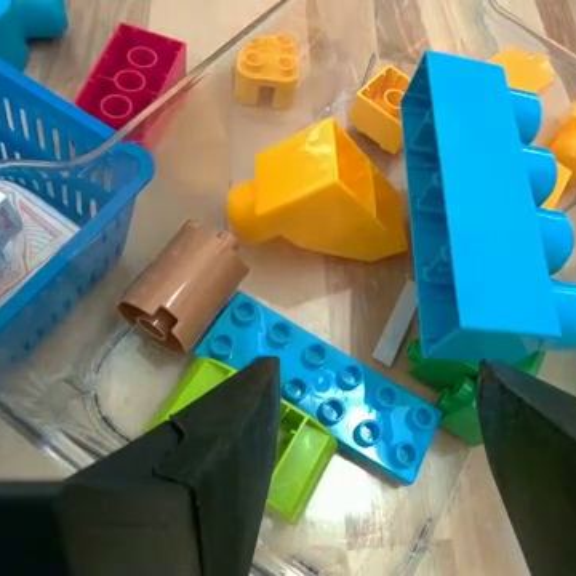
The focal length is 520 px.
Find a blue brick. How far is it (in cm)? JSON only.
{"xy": [383, 423], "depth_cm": 20.2}
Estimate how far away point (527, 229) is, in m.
0.192
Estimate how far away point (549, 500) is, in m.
0.077
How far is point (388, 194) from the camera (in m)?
0.230
